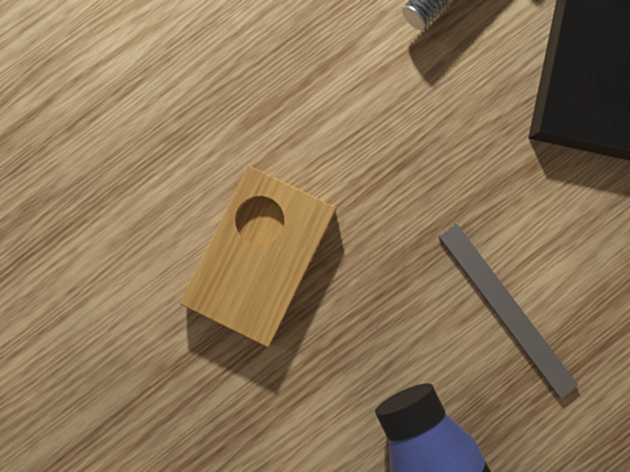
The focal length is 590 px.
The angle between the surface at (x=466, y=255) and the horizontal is 0 deg.
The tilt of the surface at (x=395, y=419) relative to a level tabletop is 32 deg.
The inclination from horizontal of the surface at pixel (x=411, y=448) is 35 deg.
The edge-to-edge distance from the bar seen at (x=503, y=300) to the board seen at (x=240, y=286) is 5.4 cm.
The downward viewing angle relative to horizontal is 87 deg.
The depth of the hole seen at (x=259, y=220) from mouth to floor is 0.7 cm.
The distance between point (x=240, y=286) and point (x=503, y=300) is 13.2 cm.
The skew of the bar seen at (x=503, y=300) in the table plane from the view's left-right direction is 54 deg.
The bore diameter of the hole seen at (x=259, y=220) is 2.4 cm.
